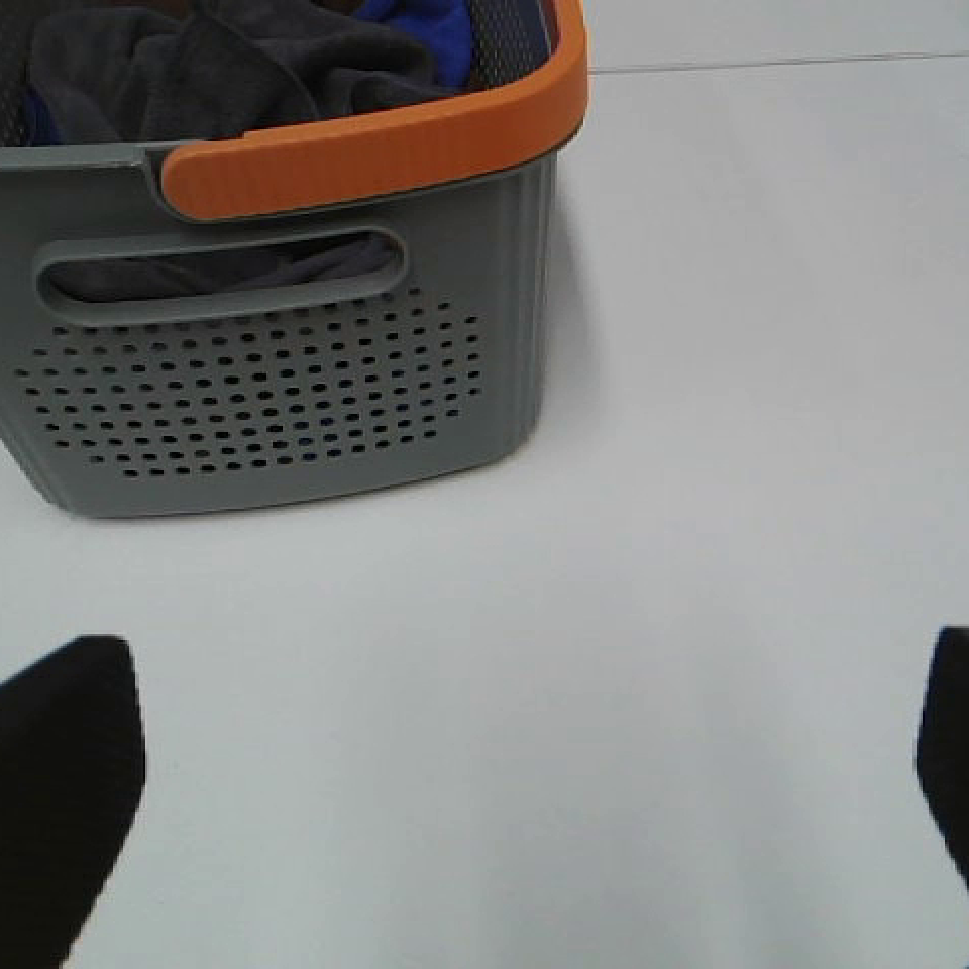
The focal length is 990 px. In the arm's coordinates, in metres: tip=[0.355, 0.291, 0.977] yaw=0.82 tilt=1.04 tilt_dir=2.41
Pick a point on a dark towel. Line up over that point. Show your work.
Dark towel: at (174, 83)
Going straight down, the gripper lands: below the image
Error right in the image ≈ -0.160 m
Error up in the image ≈ 0.354 m
Image right, in the arm's axes = (cos(yaw), sin(yaw)) = (cos(0.82), sin(0.82)) = (0.682, 0.731)
Image up, in the arm's axes = (-sin(yaw), cos(yaw)) = (-0.731, 0.682)
Move = error right × image right + error up × image up = -0.160 × (0.682, 0.731) + 0.354 × (-0.731, 0.682) = (-0.368, 0.124) m
Goal = tip + move = (0.355, 0.291) + (-0.368, 0.124) = (-0.013, 0.415) m
Distance to move = √((-0.368)² + 0.124²) = 0.388 m
Lined up to begin with (within 0.02 m)? 0.388 ≥ 0.02, so no
